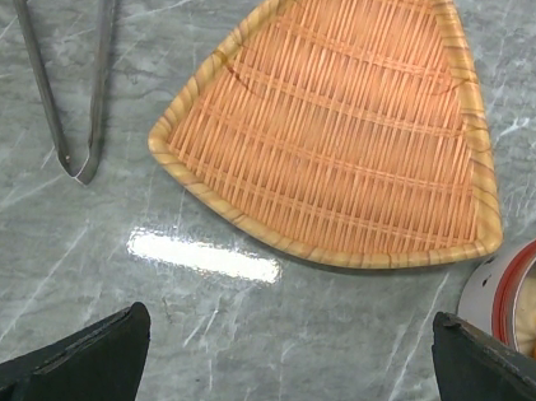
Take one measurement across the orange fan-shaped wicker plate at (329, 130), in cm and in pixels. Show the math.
Physical size ≈ 21.8 cm
Edge pixels: (149, 142), (479, 94)
Apparent size = sqrt((479 - 149)^2 + (142 - 94)^2) = 333 px
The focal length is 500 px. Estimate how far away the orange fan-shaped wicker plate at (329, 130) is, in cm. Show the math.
Depth = focal length * physical size / apparent size = 500 * 21.8 / 333 = 32.7 cm
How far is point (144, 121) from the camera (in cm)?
34.5
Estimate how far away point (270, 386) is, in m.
0.33
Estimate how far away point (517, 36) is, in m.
0.39
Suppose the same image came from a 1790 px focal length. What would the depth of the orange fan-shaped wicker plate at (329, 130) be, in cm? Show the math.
Depth = focal length * physical size / apparent size = 1790 * 21.8 / 333 = 117.2 cm
